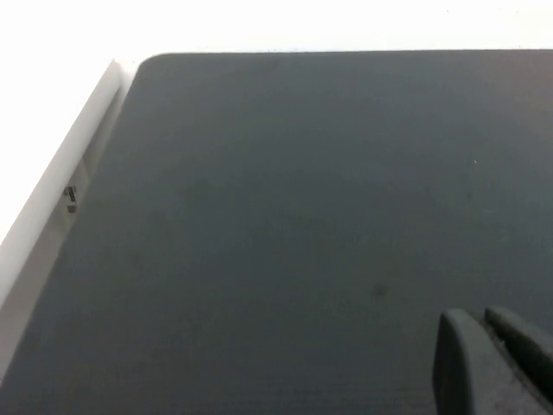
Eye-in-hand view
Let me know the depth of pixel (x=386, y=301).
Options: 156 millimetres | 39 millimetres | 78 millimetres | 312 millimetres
312 millimetres
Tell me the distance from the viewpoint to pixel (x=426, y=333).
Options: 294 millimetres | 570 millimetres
294 millimetres
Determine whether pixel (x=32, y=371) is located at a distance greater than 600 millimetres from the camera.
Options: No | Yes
No
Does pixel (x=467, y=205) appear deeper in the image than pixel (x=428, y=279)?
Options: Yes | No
Yes
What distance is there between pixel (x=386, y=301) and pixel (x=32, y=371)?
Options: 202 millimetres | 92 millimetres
202 millimetres
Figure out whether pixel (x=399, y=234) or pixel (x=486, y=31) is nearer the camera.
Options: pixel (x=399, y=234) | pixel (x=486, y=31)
pixel (x=399, y=234)
